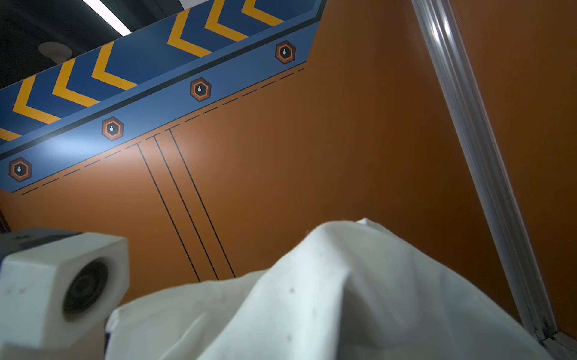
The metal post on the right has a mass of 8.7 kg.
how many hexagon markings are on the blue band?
four

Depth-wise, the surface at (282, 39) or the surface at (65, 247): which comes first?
the surface at (65, 247)

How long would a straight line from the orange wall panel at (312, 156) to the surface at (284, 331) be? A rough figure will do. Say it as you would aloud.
forty centimetres

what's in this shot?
A rumpled white cloth in front of an orange wall with a blue band of yellow chevrons, a metal post on the right and a white device with a round dark opening at lower left.

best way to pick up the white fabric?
Pinch it gently at the raised fold and lift slowly so it doesn't snag.

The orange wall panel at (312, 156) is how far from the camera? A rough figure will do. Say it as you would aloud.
forty-five centimetres

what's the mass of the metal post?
8.7 kg

